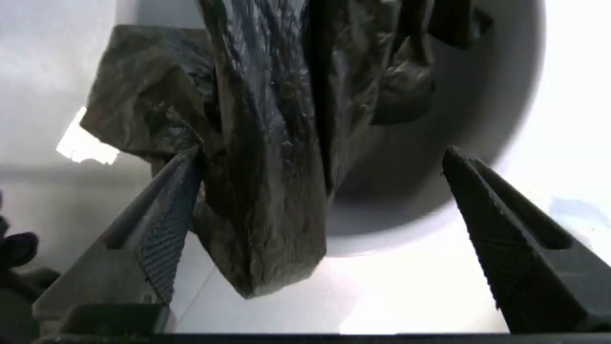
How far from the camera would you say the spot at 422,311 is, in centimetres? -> 39.2 centimetres
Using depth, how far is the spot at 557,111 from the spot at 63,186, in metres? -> 0.641 metres
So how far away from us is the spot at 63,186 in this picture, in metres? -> 0.383 metres
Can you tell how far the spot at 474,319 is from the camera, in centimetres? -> 39.2 centimetres
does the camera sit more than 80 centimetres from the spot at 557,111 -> nope
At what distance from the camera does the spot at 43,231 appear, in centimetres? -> 38.5 centimetres
